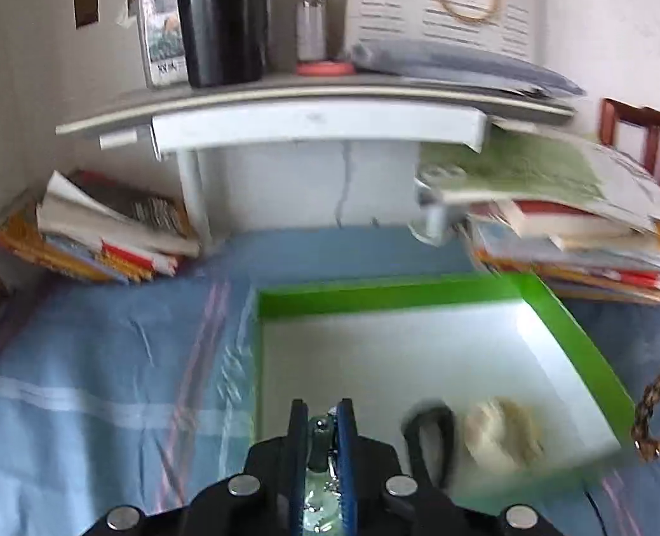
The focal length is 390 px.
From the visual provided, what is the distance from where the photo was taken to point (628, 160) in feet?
1.452

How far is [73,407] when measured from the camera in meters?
0.295

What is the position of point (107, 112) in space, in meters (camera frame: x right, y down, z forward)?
(-0.175, -0.130, 0.259)

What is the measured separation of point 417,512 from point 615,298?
505mm

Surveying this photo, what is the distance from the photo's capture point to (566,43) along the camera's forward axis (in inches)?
18.70

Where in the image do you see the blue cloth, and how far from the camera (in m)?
(65, 416), 0.288 m

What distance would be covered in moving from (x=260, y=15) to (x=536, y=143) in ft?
1.138

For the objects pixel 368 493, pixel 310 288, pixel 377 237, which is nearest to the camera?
pixel 368 493

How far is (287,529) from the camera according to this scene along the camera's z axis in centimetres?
6.3

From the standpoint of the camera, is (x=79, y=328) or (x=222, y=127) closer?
(x=222, y=127)

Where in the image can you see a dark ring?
(431, 442)

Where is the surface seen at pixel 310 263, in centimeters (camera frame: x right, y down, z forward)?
(-2.7, -0.7, 53.1)

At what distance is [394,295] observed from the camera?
349mm

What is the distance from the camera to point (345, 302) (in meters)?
0.348

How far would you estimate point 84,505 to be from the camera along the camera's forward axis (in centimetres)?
21.5

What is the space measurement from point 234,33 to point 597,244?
416 millimetres

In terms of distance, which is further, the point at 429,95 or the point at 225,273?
the point at 225,273

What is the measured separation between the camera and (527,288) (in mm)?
366

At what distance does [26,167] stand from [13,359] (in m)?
0.335

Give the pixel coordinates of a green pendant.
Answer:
[319, 502]
